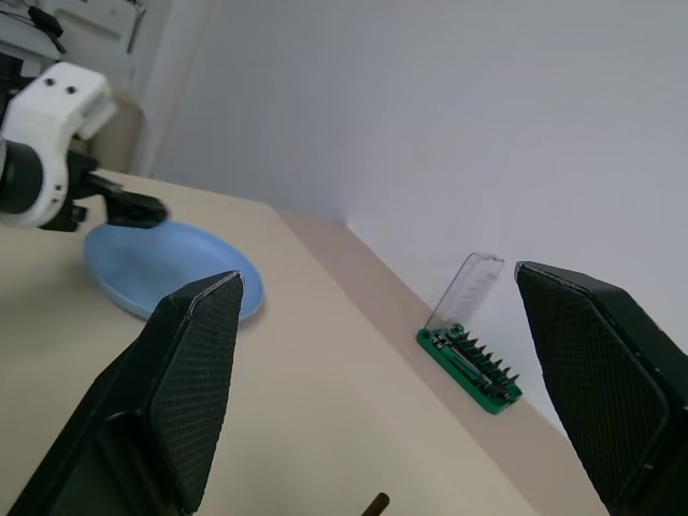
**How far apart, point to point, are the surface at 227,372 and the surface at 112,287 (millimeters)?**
Best guess: 333 millimeters.

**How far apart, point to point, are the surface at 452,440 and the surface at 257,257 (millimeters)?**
Best guess: 343 millimeters.

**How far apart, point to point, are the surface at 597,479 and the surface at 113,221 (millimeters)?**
Best guess: 378 millimeters.

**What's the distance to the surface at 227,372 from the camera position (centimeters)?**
Approximately 8.9 centimeters.

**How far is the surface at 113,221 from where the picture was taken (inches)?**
Close to 14.1 inches.

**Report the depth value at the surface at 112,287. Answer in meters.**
About 0.371 meters.

